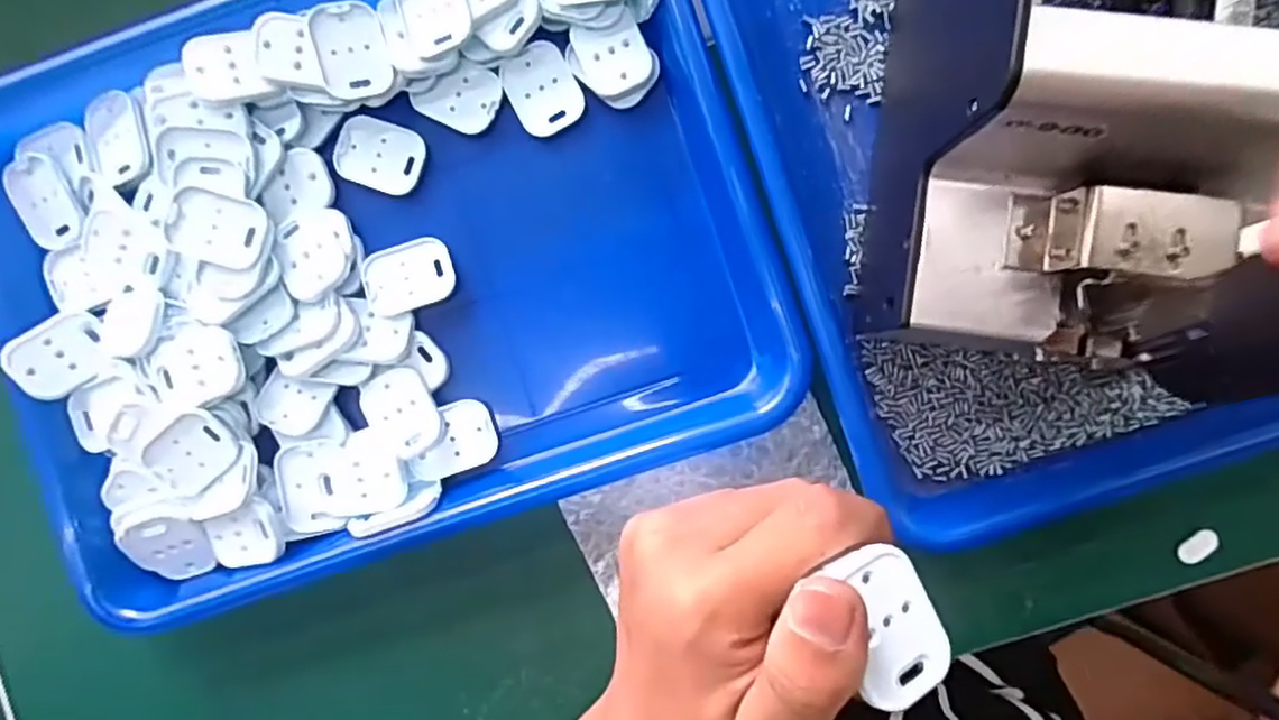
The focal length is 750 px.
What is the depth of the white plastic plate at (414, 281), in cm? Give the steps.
Edge pixels: (364, 291), (453, 262)
Actual size ≈ 4.2 cm
Size in pixels = √((453 − 364)² + (291 − 262)²) = 94 px
Distance = focal length × actual size / size in pixels = 750 × 4.2 / 94 = 33.5 cm
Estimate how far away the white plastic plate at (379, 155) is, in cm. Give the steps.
Edge pixels: (336, 140), (422, 170)
Actual size ≈ 4.1 cm
Size in pixels = √((422 − 336)² + (170 − 140)²) = 91 px
Distance = focal length × actual size / size in pixels = 750 × 4.1 / 91 = 33.8 cm
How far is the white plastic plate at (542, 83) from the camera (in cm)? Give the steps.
Edge pixels: (522, 50), (566, 128)
Actual size ≈ 4.0 cm
Size in pixels = √((566 − 522)² + (128 − 50)²) = 90 px
Distance = focal length × actual size / size in pixels = 750 × 4.0 / 90 = 33.3 cm
